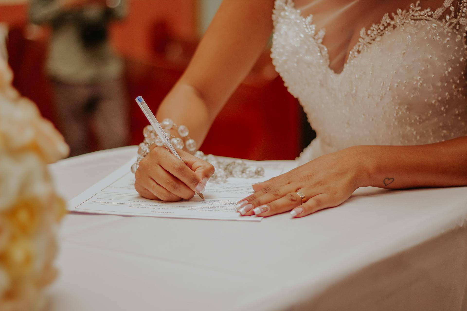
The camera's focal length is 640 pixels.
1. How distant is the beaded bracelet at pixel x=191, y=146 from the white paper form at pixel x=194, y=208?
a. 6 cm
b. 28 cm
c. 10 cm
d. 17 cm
d
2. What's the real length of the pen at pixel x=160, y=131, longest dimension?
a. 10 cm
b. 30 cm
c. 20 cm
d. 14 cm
d
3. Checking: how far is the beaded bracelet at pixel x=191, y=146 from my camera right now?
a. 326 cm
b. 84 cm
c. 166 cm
b
